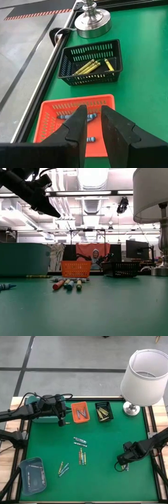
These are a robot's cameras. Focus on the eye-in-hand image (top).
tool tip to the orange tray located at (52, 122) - 24.9 centimeters.
